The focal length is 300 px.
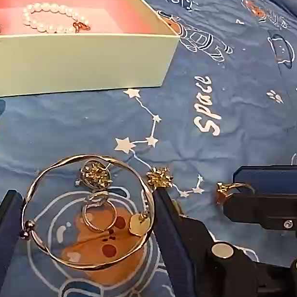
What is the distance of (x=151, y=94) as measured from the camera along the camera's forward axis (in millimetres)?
235

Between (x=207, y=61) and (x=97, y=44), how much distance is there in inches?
5.90

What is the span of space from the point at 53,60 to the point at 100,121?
2.05 inches

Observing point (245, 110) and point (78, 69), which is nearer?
point (78, 69)

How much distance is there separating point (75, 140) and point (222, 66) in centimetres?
19.2

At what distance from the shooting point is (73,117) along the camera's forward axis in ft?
0.633

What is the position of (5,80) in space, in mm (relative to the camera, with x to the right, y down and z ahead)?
(-93, -44, 176)

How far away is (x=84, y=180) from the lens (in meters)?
0.163

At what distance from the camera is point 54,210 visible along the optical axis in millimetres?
146

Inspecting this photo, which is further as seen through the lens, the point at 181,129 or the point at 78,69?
the point at 181,129

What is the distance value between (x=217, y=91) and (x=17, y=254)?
0.712ft

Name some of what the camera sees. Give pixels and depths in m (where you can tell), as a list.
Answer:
- pale green pink-lined box [36,70]: 0.180 m
- thin gold wire bangle [89,212]

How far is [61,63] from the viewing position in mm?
185

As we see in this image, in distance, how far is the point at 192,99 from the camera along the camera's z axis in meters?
0.249

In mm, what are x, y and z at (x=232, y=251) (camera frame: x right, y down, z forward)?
(26, 31, 84)

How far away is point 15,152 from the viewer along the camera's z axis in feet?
0.528

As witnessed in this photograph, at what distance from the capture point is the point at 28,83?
0.186m

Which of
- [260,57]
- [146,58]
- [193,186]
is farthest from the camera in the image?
[260,57]
